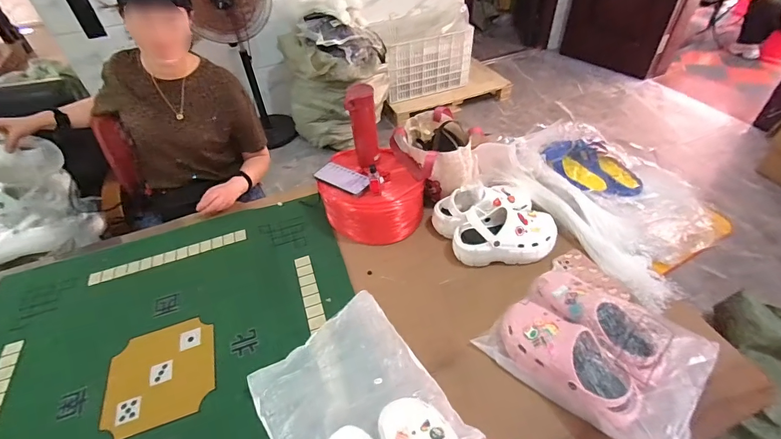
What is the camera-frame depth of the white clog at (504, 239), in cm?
91.5
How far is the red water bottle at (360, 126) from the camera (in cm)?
98.2
